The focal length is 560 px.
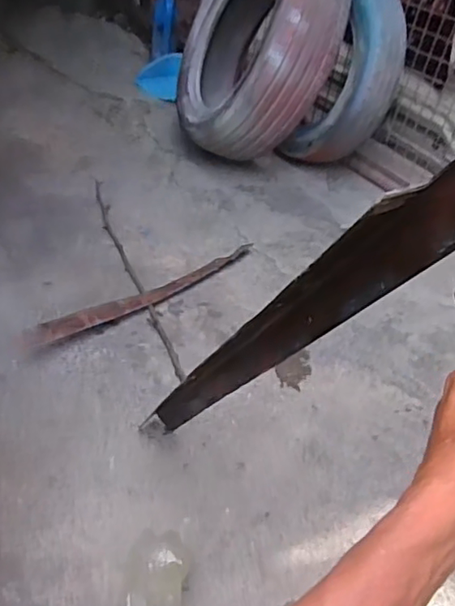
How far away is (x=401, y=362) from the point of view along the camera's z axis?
127.1cm

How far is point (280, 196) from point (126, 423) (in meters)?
1.088

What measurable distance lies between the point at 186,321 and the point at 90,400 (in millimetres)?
329

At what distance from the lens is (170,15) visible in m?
2.610

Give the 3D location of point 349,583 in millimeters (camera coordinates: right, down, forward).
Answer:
(61, 140, 261)

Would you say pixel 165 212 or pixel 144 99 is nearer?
pixel 165 212

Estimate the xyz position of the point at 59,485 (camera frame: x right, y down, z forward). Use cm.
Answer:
(-27.6, 30.2, 86.9)

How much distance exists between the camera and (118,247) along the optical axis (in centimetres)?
151.1

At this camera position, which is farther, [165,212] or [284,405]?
[165,212]

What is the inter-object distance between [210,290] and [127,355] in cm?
31.9

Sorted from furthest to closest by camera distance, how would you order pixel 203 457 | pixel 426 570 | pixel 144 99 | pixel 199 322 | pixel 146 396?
pixel 144 99 → pixel 199 322 → pixel 146 396 → pixel 203 457 → pixel 426 570

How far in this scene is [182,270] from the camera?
4.779ft

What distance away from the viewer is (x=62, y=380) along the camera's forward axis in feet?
3.527

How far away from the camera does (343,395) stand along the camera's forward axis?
1.152m

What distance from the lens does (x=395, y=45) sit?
183.4 centimetres

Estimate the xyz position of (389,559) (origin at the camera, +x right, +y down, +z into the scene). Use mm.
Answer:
(81, 129, 267)

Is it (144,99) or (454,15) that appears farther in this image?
(144,99)

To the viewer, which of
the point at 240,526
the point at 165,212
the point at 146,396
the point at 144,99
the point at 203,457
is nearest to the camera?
the point at 240,526

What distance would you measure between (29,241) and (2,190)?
32.5 centimetres

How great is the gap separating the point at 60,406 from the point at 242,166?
1.251m

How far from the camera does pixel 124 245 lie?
152.0 centimetres

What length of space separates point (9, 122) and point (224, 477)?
5.574 feet

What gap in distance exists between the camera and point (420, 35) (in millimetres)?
1887
